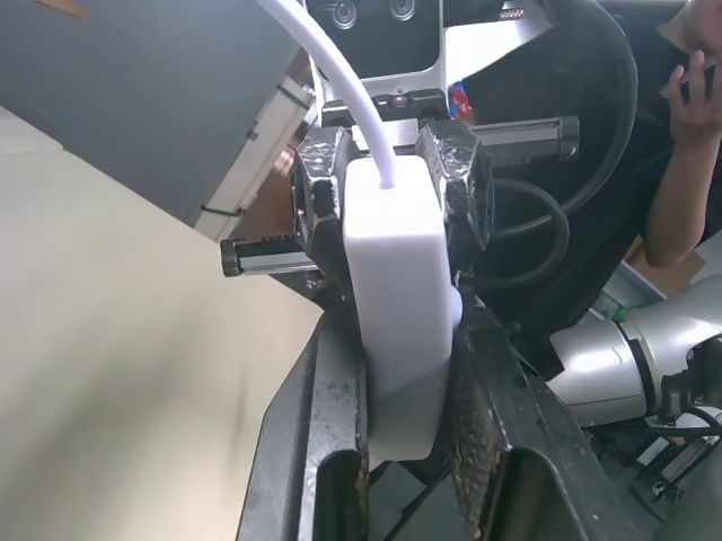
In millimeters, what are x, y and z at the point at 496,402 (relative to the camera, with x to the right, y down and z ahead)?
(19, 18, 62)

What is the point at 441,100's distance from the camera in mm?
133

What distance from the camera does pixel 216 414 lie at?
1.060 feet

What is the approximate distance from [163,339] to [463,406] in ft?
1.112

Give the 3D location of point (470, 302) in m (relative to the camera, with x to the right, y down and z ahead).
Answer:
(0.019, 0.005, 0.079)

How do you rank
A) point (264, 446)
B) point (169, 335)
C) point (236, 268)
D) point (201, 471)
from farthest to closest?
1. point (169, 335)
2. point (201, 471)
3. point (236, 268)
4. point (264, 446)

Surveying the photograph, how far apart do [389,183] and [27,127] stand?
2.186ft

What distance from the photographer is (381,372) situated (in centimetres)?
7.3

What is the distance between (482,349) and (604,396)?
0.260m

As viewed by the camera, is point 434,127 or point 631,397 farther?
point 631,397

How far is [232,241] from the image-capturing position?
145 millimetres

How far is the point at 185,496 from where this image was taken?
25.1 centimetres

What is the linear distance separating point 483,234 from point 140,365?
1.018 feet

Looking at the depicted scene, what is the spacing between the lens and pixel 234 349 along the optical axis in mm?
409

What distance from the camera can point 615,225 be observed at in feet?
2.612

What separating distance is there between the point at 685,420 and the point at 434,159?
1.073 ft

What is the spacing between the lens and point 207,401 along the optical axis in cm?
32.9

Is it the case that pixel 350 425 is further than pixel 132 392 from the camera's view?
No

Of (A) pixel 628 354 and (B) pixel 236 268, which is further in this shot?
(A) pixel 628 354

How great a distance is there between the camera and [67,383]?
265 millimetres

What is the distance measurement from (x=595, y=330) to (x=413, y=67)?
23.6 cm

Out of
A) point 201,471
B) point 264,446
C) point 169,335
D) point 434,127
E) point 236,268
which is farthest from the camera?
point 169,335

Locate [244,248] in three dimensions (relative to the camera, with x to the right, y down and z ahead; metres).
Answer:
(-0.038, -0.008, 0.144)
